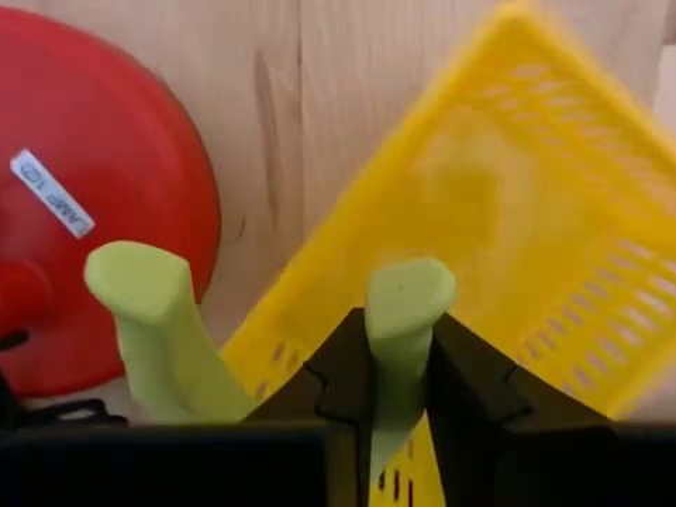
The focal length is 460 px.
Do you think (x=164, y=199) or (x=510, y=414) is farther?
(x=164, y=199)

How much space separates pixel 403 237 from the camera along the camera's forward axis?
0.18 meters

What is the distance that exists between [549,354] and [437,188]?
0.08 m

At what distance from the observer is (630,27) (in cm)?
16.8

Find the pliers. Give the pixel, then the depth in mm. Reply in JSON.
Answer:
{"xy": [404, 304], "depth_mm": 85}

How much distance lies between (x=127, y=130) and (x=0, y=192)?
0.05 meters

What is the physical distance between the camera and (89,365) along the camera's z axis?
0.567 ft

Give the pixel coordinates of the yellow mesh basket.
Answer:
[571, 241]

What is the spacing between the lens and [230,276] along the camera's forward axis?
194 millimetres

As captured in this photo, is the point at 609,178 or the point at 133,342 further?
the point at 609,178

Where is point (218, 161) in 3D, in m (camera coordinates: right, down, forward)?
(-0.047, -0.037, 0.183)

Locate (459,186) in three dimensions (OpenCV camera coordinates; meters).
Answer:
(0.049, -0.027, 0.180)

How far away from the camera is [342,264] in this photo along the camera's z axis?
185 millimetres

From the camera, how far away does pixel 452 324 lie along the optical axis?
0.09 metres

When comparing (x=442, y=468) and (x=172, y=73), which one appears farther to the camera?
(x=172, y=73)

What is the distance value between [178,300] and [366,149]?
4.55 inches

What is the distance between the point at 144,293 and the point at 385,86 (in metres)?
0.13

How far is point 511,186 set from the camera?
18.0 cm

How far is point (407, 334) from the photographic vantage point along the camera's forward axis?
0.269ft
